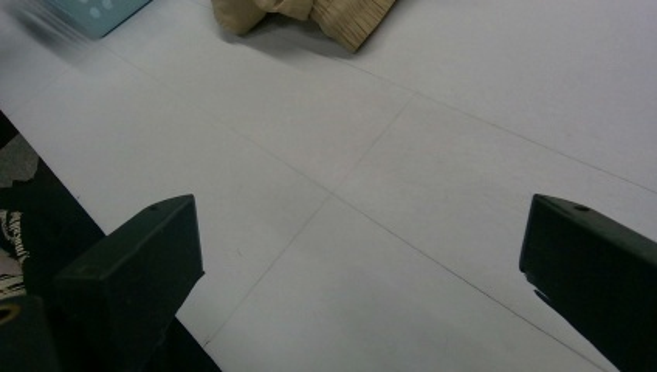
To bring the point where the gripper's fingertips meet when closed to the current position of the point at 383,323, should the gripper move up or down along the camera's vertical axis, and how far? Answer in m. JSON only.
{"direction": "down", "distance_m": 0.061}

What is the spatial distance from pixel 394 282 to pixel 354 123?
0.356 feet

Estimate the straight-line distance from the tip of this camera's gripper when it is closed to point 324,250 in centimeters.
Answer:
8.3

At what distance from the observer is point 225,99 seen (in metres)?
0.264

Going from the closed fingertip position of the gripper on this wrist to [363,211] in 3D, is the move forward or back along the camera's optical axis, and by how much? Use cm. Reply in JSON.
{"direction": "forward", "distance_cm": 8.3}

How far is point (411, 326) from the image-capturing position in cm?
16.1

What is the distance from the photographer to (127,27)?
0.342 metres

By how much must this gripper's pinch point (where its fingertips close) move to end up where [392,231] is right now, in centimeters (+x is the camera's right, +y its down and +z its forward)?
(2.7, 1.9, 7.4)

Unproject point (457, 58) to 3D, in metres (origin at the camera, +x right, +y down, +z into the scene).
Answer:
(0.092, -0.091, 0.238)

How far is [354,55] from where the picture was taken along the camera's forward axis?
0.259m

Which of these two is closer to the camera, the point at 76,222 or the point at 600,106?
the point at 600,106

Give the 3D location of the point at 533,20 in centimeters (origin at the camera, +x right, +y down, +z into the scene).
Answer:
(14.9, -11.9, 24.1)

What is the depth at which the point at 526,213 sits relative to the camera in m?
0.176

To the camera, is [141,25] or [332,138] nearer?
[332,138]

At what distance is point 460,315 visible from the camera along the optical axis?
15.9cm

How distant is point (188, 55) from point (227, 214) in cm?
17.3

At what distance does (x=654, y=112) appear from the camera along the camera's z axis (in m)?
0.190

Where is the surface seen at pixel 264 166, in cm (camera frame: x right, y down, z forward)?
(-4.3, -1.3, 22.5)

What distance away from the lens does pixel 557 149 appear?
190 millimetres

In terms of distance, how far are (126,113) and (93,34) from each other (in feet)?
0.461

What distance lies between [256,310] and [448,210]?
0.118 meters

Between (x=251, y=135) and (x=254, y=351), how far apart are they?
0.459 feet

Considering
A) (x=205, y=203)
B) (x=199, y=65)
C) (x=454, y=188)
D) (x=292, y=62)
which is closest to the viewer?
(x=454, y=188)

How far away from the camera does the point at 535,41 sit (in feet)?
0.761

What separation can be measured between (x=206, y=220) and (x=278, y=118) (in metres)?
0.087

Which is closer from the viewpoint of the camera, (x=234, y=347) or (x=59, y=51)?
(x=234, y=347)

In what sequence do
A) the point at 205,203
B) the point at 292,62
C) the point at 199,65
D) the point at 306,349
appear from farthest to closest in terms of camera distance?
the point at 199,65, the point at 292,62, the point at 205,203, the point at 306,349
